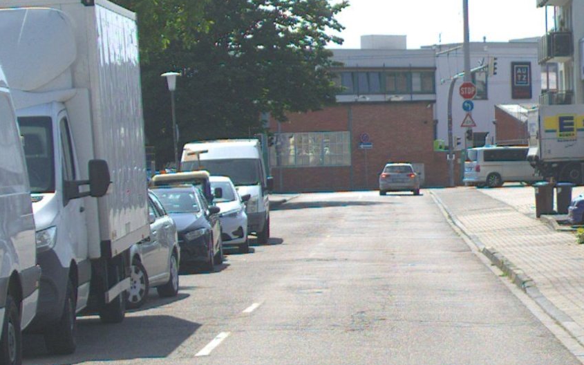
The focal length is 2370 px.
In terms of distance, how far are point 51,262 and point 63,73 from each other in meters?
3.88

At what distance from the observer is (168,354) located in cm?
2164

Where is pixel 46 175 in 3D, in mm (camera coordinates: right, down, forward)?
(-1918, -51, 18705)

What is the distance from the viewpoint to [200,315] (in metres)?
27.0

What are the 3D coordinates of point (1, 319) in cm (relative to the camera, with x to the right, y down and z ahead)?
(-196, 92, 1617)

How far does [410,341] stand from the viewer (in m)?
22.2

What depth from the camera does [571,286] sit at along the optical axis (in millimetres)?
30383

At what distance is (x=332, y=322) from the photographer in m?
24.9

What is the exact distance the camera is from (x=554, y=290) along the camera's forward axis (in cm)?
3020

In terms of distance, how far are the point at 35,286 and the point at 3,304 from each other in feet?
4.03

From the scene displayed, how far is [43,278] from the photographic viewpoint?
1799cm

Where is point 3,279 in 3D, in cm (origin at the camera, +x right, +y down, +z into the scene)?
(-196, 66, 1625)

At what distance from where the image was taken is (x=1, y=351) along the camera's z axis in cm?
1618

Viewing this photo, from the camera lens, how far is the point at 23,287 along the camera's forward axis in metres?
17.0
